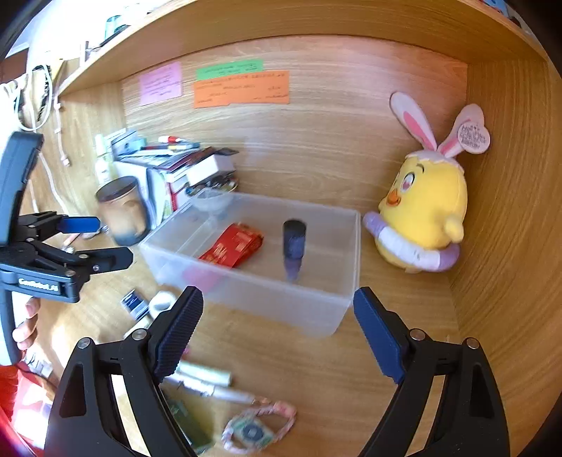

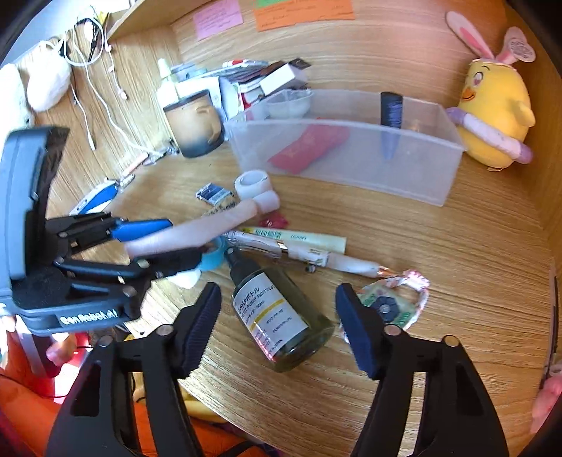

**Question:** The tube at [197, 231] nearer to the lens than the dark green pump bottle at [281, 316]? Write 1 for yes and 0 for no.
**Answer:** 0

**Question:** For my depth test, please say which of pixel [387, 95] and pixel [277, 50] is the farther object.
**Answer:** pixel [277, 50]

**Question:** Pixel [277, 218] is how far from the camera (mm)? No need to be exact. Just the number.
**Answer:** 209

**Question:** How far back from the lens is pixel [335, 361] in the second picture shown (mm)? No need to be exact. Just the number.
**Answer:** 115

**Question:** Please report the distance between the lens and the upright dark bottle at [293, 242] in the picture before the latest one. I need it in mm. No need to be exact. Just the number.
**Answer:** 238

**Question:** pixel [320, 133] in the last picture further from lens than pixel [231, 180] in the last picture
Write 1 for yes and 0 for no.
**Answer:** 0

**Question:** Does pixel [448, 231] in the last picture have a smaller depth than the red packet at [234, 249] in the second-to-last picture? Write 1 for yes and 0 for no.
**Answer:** 1

